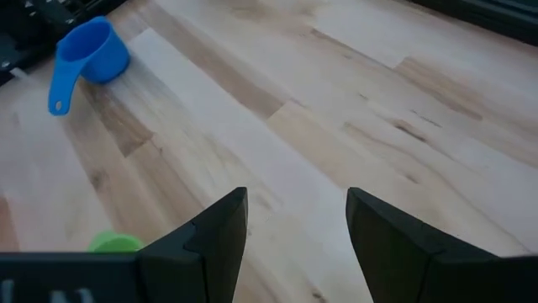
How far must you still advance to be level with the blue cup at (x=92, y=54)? approximately 25.8 centimeters
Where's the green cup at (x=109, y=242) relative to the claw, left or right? left
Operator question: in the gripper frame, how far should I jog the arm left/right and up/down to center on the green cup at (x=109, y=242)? 14.2 centimeters to the left; 8.7 centimeters down
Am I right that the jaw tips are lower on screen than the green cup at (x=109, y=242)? no
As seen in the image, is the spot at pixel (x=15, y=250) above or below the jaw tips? below
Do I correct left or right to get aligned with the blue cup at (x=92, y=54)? left
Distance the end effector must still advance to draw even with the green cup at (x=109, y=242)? approximately 8.2 centimeters
